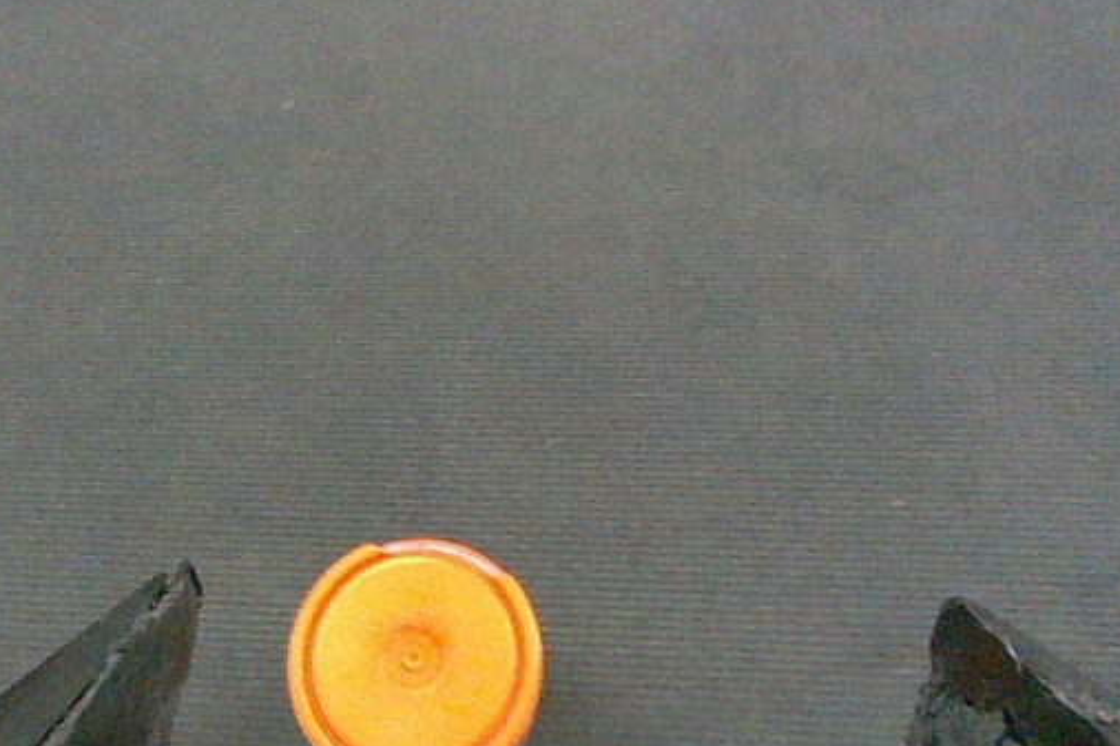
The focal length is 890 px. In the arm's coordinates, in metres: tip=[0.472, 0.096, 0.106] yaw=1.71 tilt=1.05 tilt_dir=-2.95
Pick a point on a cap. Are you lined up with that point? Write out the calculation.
Cap: pixel (417, 669)
Where the gripper would land if lowered straight down: (534, 718)
Error right in the image ≈ -0.022 m
Error up in the image ≈ 0.008 m
Image right, in the arm's axes = (cos(yaw), sin(yaw)) = (cos(1.71), sin(1.71)) = (-0.139, 0.990)
Image up, in the arm's axes = (-sin(yaw), cos(yaw)) = (-0.990, -0.139)
Move = error right × image right + error up × image up = -0.022 × (-0.139, 0.990) + 0.008 × (-0.990, -0.139) = (-0.005, -0.023) m
Goal = tip + move = (0.472, 0.096) + (-0.005, -0.023) = (0.467, 0.073) m
Length of the move = √((-0.005)² + (-0.023)²) = 0.024 m
Lined up (within 0.02 m)? 0.024 ≥ 0.02, so no
